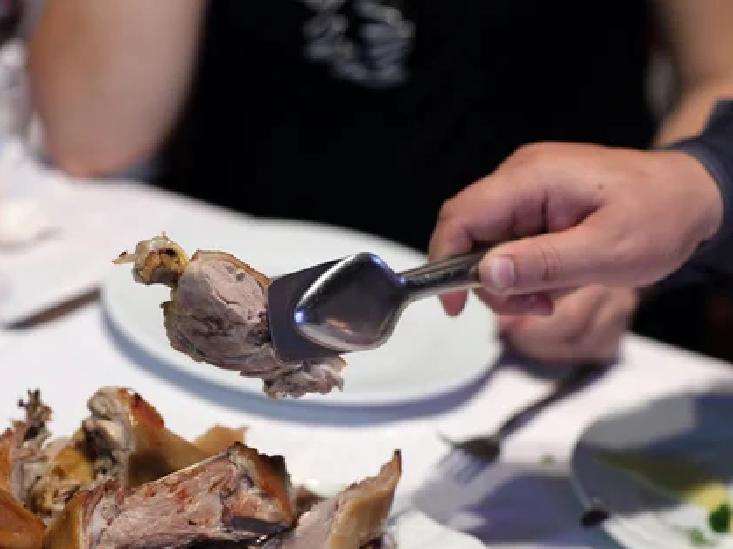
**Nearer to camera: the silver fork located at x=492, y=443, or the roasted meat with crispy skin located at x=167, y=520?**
roasted meat with crispy skin

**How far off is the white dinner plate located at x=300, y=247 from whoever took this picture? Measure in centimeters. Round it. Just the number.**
136

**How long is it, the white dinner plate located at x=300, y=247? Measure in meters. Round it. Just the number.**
0.26

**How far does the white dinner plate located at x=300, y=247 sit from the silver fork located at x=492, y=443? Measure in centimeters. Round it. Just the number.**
25

